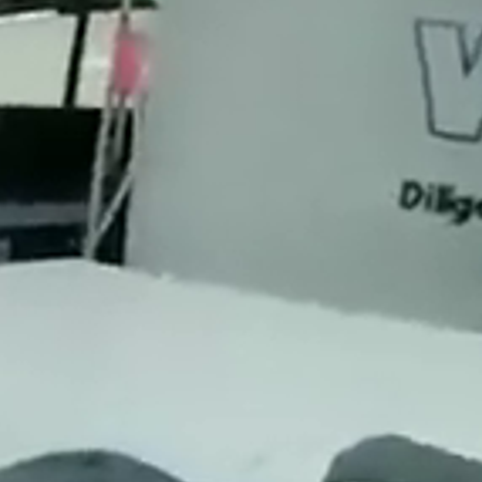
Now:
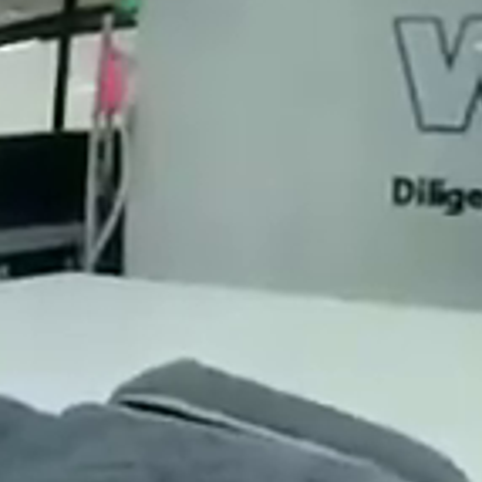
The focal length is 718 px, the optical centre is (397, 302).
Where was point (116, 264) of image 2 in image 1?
[117, 249]
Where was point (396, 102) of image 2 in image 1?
[410, 106]
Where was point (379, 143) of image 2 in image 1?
[390, 145]
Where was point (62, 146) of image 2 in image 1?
[72, 122]
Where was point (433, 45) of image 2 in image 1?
[452, 51]
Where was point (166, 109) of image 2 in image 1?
[181, 94]
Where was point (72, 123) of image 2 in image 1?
[84, 99]
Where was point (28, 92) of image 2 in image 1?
[42, 64]
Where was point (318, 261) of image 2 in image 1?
[321, 258]
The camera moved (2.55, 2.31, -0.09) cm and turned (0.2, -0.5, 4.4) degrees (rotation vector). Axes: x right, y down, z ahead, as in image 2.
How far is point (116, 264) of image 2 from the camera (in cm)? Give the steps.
Match in image 1: (117, 249)
Lens distortion: too large to triangulate
Depth ≈ 310.9 cm
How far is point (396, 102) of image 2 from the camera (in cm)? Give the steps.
Match in image 1: (410, 106)
Lens distortion: too large to triangulate
Depth ≈ 273.3 cm
